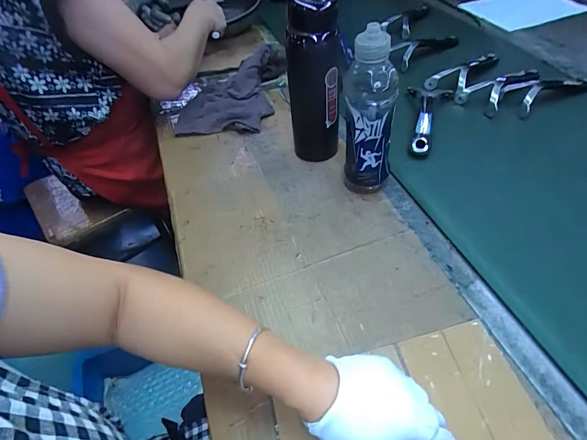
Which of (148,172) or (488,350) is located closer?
(488,350)

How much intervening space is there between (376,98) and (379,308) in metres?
0.254

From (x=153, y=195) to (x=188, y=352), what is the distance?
561 millimetres

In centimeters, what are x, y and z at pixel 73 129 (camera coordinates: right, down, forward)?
(-41.5, -17.1, 69.2)

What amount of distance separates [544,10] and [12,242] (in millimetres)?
1323

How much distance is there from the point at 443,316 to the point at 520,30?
35.82 inches

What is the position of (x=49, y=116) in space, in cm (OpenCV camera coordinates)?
(-44.1, -18.7, 66.5)

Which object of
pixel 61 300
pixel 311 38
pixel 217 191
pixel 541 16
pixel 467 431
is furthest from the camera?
pixel 541 16

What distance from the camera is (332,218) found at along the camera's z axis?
1.712 ft

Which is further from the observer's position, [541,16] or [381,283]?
[541,16]

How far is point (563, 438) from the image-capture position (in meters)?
0.309

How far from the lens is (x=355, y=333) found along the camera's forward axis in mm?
401

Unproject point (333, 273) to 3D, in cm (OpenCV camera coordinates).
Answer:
(5.2, 7.1, 45.8)

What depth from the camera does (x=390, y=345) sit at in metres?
0.384

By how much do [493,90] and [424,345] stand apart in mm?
530

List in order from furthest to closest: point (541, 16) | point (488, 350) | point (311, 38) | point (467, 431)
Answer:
1. point (541, 16)
2. point (311, 38)
3. point (488, 350)
4. point (467, 431)

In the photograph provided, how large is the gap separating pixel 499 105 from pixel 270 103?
0.441 m

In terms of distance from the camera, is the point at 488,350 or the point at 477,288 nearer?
the point at 488,350

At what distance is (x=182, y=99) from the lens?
814mm

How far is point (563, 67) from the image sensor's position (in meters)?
0.780

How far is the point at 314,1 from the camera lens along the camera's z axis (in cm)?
47.1

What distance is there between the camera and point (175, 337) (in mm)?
321

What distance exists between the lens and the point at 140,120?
2.404ft
